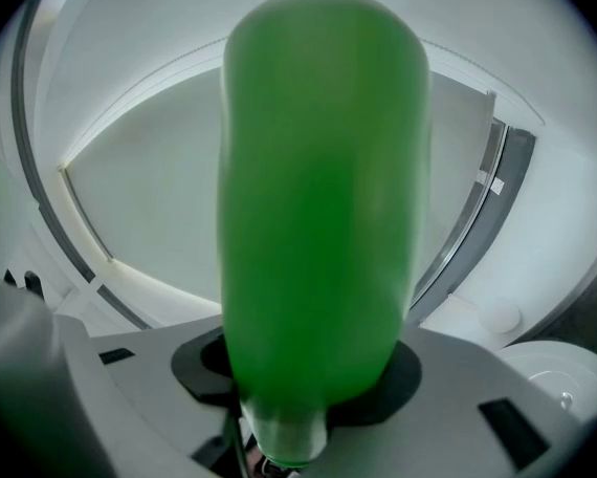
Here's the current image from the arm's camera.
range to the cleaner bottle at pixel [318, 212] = 4.4 cm
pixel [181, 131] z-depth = 21.7 cm
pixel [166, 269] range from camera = 57.0 cm
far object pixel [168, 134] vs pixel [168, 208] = pixel [168, 208]
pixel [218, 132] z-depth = 21.6 cm
